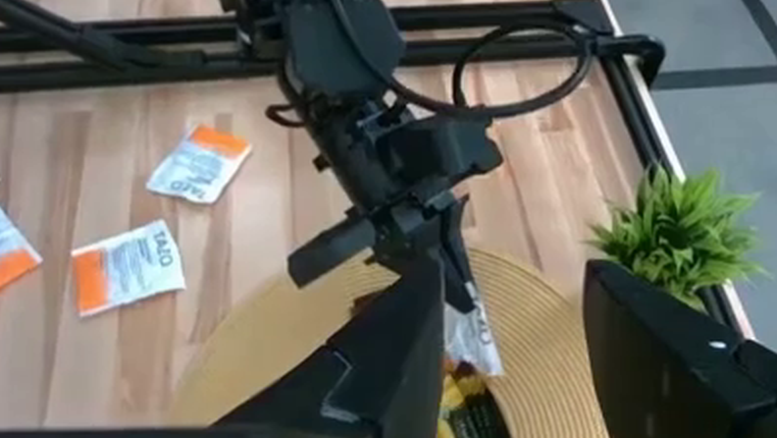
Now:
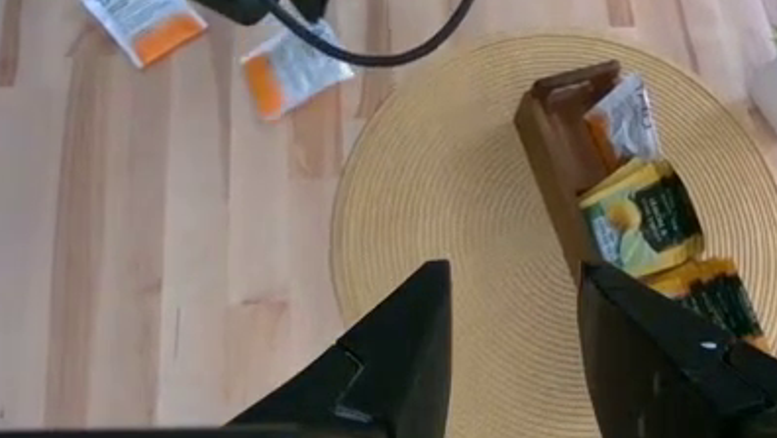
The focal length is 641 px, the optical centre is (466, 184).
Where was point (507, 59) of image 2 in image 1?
[346, 270]
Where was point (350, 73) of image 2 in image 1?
[185, 298]
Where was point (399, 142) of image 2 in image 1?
[230, 367]
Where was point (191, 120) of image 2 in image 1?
[12, 362]
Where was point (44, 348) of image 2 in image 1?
out of view
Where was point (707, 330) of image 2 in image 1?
on the gripper
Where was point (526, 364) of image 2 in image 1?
out of view
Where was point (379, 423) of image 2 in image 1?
on the gripper
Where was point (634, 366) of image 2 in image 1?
on the gripper
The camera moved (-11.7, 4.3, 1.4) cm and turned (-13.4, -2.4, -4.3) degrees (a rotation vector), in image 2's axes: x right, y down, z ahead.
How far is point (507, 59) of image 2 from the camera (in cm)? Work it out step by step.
Match in image 1: (346, 270)
Lens distortion: small
Without the rotation = (346, 270) rotated by (13.4, 2.4, 4.3) degrees = (374, 111)
Parallax in x = 374 - 507 = -133 px
Pixels from centre = 374 - 466 = -92 px
Depth = (focal length × move right - pixels from centre × move ahead) / parallax = (641 × (-11.7) - (-92) × 1.4) / (-133) = (-7499.7 - (-128.8)) / (-133) = -7370.9 / (-133) = 55.4 cm
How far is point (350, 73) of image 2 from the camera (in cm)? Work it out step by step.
Match in image 1: (185, 298)
Lens distortion: small
Without the rotation = (185, 298) rotated by (13.4, 2.4, 4.3) degrees = (217, 127)
Parallax in x = 217 - 350 = -133 px
Pixels from centre = 217 - 466 = -249 px
Depth = (focal length × move right - pixels from centre × move ahead) / parallax = (641 × (-11.7) - (-249) × 1.4) / (-133) = (-7499.7 - (-348.6)) / (-133) = -7151.1 / (-133) = 53.8 cm
